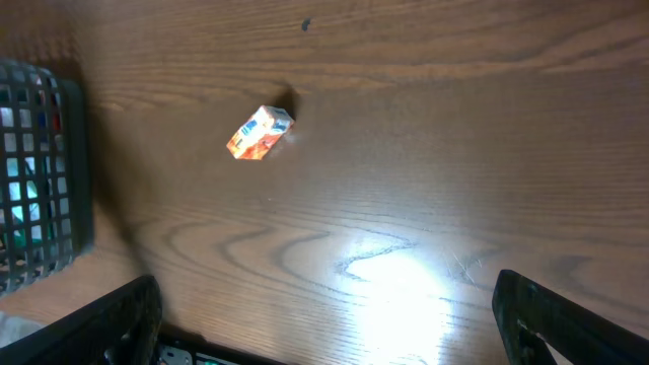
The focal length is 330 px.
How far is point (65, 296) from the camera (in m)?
0.675
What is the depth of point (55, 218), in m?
0.546
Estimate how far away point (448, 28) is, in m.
0.346
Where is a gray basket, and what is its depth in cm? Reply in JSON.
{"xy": [46, 218], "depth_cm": 53.2}
